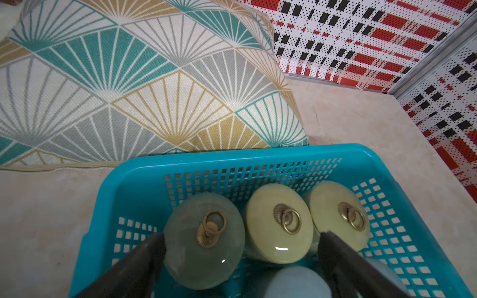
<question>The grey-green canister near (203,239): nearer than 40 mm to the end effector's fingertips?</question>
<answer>no</answer>
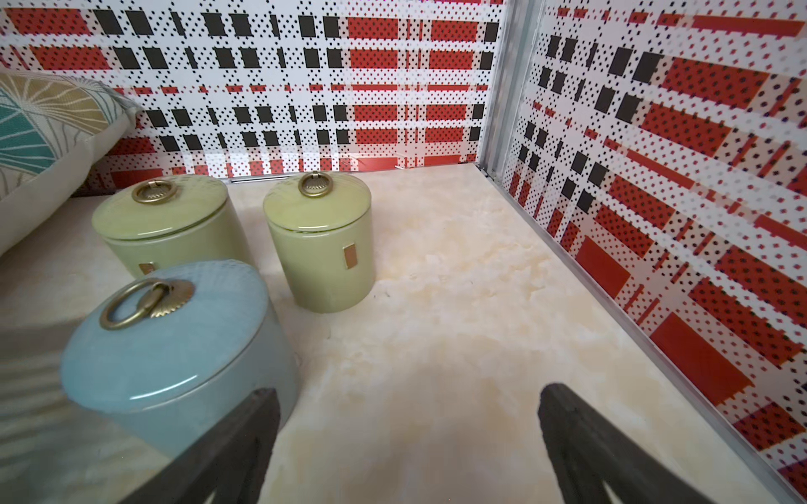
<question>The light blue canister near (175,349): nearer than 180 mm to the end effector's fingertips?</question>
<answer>yes</answer>
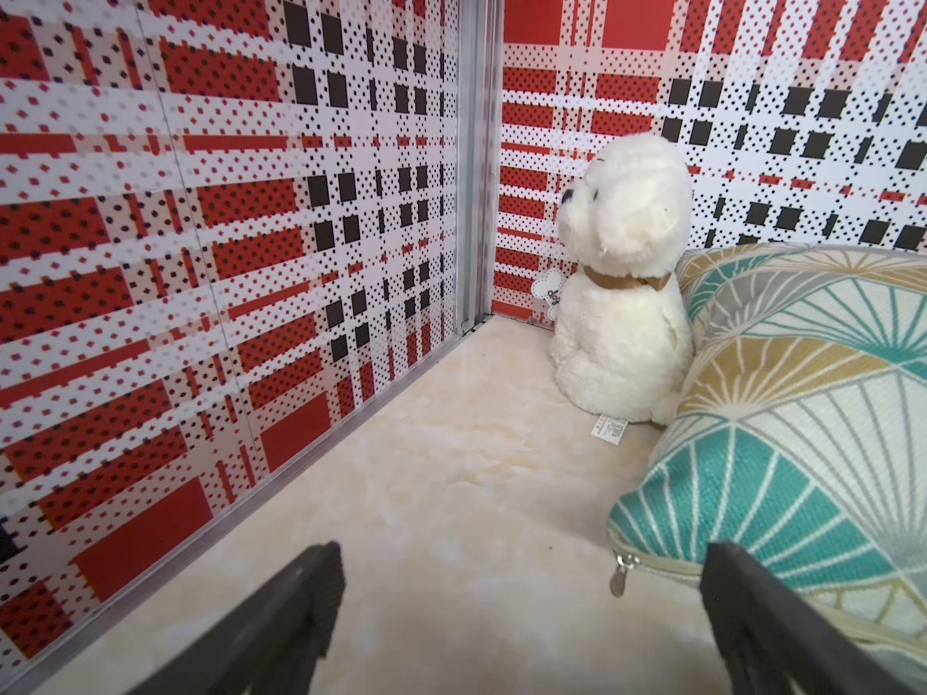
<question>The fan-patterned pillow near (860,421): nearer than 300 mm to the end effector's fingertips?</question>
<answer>yes</answer>
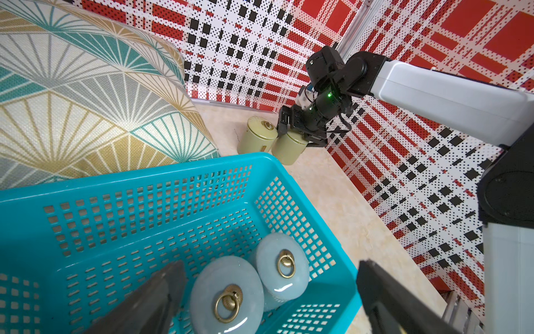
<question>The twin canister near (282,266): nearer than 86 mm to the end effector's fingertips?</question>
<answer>no</answer>
